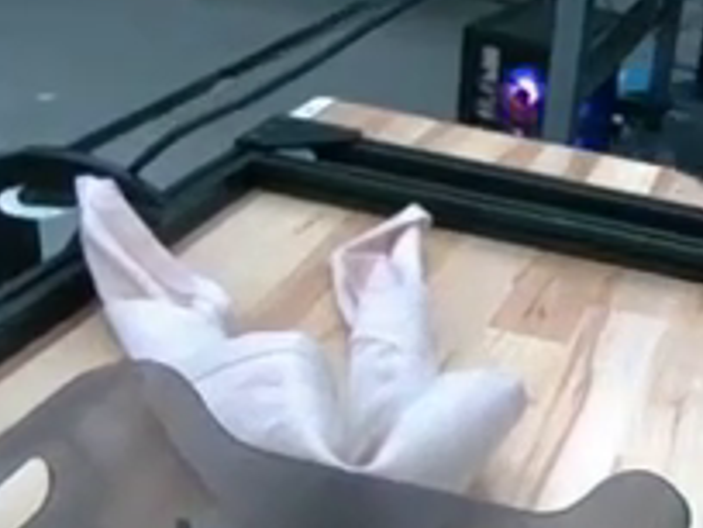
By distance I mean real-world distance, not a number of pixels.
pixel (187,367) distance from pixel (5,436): 125 millimeters.
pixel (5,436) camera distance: 349 millimeters.
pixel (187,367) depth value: 470 millimeters.
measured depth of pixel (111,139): 3119 millimeters.
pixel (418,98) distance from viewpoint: 3441 millimeters.
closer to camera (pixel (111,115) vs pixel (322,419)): Pixel (322,419).
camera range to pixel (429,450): 400 millimeters.
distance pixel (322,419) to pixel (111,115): 2960 millimeters.
